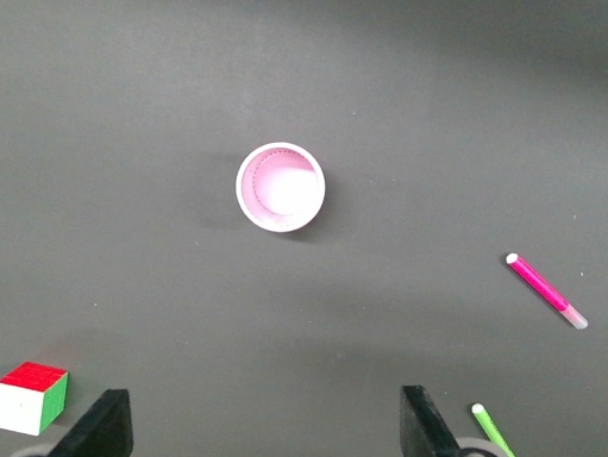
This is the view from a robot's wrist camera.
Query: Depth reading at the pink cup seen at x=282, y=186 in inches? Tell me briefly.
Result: About 21.8 inches from the camera.
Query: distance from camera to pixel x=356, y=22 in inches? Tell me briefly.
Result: Maybe 21.2 inches.
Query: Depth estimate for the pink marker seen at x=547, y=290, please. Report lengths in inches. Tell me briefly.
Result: That's 22.1 inches.
